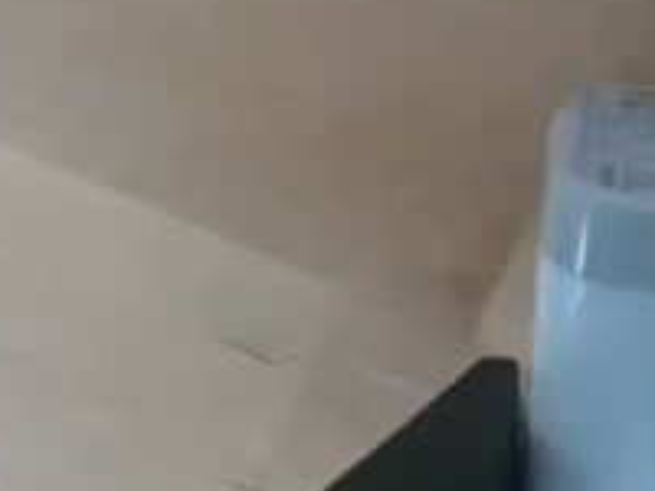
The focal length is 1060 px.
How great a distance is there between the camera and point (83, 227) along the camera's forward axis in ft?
0.395

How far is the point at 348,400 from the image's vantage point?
121mm

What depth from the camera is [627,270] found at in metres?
0.076

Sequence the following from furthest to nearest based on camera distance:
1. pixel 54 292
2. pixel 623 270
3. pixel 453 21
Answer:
pixel 54 292 → pixel 453 21 → pixel 623 270

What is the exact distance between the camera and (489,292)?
11.1cm

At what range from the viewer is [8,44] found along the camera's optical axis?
0.374ft

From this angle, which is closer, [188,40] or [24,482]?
[188,40]

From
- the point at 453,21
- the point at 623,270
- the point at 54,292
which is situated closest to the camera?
the point at 623,270

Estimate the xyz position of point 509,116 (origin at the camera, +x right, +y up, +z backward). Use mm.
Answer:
(18, 13, -103)

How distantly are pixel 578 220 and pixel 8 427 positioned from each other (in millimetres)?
81

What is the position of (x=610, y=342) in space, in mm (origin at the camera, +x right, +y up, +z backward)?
(21, -7, -78)

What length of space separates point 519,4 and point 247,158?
3.2cm

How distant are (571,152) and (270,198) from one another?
0.040 meters

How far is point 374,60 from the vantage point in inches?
4.11

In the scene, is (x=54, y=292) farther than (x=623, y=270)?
Yes

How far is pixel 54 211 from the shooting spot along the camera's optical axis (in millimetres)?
120

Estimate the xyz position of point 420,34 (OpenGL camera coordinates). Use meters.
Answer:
(0.009, 0.020, -0.102)

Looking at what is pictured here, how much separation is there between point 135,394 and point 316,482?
0.022 metres

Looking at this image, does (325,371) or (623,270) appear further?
(325,371)

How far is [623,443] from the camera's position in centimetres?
8.1

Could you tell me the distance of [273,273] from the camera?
117mm

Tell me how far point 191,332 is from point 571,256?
55 mm

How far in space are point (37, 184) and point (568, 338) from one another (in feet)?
0.207
